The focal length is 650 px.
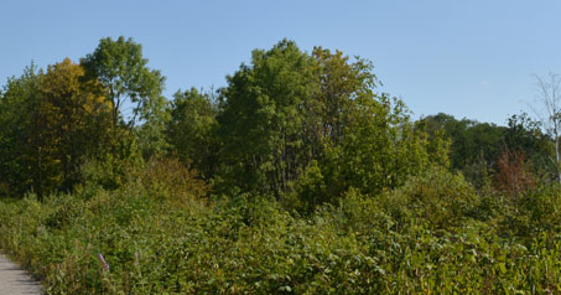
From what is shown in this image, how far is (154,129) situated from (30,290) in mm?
25311

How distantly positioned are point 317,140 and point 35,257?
86.6 feet

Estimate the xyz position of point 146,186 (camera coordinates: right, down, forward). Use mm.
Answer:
(-5432, 1587, 25827)

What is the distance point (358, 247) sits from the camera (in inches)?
286

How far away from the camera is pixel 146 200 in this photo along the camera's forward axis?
62.8ft

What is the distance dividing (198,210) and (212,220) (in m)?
8.71

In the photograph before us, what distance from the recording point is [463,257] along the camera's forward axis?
19.9ft

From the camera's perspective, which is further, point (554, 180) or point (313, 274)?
point (554, 180)

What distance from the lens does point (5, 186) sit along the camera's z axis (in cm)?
3659

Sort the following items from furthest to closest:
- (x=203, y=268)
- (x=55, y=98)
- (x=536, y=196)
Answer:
1. (x=55, y=98)
2. (x=536, y=196)
3. (x=203, y=268)

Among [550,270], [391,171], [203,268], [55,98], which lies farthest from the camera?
[55,98]

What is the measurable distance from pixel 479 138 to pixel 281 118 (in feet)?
160

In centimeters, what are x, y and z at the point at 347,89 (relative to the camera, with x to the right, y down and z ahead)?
(414, -354, 4131)

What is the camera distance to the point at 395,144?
85.4 ft

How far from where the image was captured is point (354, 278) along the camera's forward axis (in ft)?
20.0

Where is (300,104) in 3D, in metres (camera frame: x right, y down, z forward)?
(1.16, -2.55, 39.88)

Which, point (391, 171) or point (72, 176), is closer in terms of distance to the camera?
point (391, 171)

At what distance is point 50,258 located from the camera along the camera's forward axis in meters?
13.9

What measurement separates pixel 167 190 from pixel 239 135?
47.6 feet

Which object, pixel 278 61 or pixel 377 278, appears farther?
pixel 278 61

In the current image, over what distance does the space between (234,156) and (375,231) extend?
33.8 m

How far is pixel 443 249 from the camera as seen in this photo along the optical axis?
6282 millimetres

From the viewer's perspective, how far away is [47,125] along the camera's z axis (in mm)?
35887
